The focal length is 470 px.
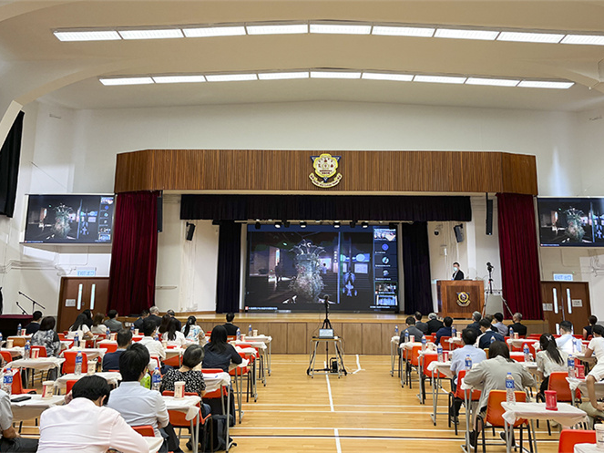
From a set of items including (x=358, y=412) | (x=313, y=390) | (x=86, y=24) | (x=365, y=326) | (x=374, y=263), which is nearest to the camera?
(x=358, y=412)

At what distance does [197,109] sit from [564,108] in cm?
1077

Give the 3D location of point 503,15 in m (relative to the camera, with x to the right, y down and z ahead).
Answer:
(3.75, -3.92, 8.73)

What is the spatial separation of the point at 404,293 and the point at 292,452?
38.9ft

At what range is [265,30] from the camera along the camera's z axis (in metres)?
9.66

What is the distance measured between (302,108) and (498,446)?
35.2ft

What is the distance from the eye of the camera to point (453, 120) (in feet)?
44.9

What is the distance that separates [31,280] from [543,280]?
14072mm

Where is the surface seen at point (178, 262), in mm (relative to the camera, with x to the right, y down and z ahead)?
(-3414, 1006, 13052)

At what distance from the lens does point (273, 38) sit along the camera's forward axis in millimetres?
10120

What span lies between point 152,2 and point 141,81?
3.99 metres

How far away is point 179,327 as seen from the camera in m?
8.80

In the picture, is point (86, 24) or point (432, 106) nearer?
point (86, 24)

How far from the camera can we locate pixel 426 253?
15.9m

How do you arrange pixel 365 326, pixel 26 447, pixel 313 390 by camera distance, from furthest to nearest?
pixel 365 326, pixel 313 390, pixel 26 447

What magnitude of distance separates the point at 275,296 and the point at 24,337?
8.78 meters

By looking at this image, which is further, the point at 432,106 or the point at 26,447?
the point at 432,106

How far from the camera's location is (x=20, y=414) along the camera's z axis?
391 cm

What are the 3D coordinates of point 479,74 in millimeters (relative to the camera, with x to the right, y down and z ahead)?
(4391, -3758, 11577)

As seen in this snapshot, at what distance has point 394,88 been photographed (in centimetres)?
1282

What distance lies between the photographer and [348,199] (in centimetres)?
1300

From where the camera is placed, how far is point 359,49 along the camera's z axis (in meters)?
10.6
